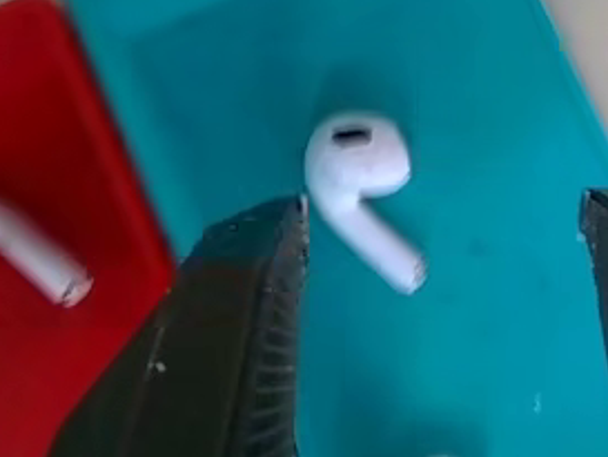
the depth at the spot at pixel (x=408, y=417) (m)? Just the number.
0.162
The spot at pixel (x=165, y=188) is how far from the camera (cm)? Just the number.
15.5
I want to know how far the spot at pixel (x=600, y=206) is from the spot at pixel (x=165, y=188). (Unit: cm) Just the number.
8.3
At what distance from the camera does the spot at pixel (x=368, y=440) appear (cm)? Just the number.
16.2
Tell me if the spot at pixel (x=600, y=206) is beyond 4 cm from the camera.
yes
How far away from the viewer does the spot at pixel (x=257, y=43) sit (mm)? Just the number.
164
